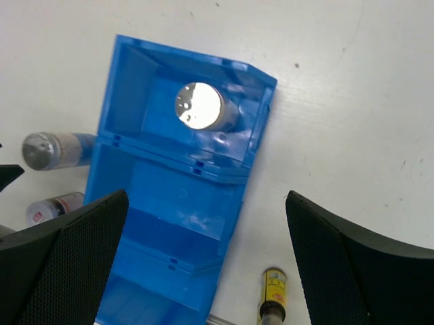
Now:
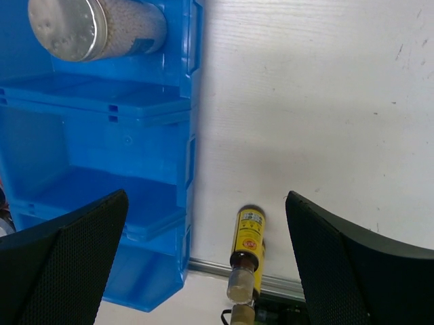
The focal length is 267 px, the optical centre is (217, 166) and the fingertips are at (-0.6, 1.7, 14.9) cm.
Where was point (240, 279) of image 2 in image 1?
[272, 322]
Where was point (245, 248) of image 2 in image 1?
[274, 299]
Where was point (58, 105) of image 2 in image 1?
[158, 155]
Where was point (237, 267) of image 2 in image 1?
[267, 314]
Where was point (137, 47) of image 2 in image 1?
[224, 127]
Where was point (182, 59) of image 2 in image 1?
[250, 140]
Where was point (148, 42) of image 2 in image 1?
[229, 125]
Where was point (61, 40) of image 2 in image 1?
[193, 115]
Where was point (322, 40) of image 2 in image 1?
[350, 146]
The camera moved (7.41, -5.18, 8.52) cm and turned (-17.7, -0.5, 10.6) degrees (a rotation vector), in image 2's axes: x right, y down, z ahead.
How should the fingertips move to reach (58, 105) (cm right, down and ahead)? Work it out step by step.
Same point in image 1: (158, 155)
Lens distortion: small
Without the rotation = (158, 155) rotated by (17.7, 0.5, -10.6) degrees = (148, 81)
Parallax in x = 148 - 58 = 90 px
Pixels from centre = 148 - 217 = -69 px
Depth = (focal length * move right - pixels from centre * move ahead) / parallax = (267 * 7.41 - (-69) * 8.52) / 90 = (1978.47 - (-587.88)) / 90 = 2566.35 / 90 = 28.5 cm
Right of the camera: about -17.1 cm
Down from the camera: about -6.6 cm
Offset = (right, down, depth) - fingertips = (-17.1, -6.6, 28.5) - (-0.6, 1.7, 14.9) = (-16.5, -8.3, 13.6) cm
Would the fingertips close on that exact spot? no
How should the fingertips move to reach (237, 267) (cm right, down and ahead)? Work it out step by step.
Same point in image 1: (267, 314)
Lens distortion: small
Without the rotation = (267, 314) rotated by (17.7, 0.5, -10.6) degrees = (281, 210)
Parallax in y = 210 - 267 = -57 px
Pixels from centre = 210 - 166 = 44 px
Depth = (focal length * move down - pixels from centre * move ahead) / parallax = (267 * (-5.18) - 44 * 8.52) / (-57) = (-1383.06 - 374.88) / (-57) = -1757.94 / (-57) = 30.8 cm
Right of the camera = (x - centre x) * depth / focal length = (237 - 217) * 30.8 / 267 = 2.3 cm
Down from the camera = (y - centre y) * depth / focal length = (267 - 166) * 30.8 / 267 = 11.7 cm
Offset = (right, down, depth) - fingertips = (2.3, 11.7, 30.8) - (-0.6, 1.7, 14.9) = (2.9, 10.0, 15.9) cm
Would the fingertips close on that exact spot? no
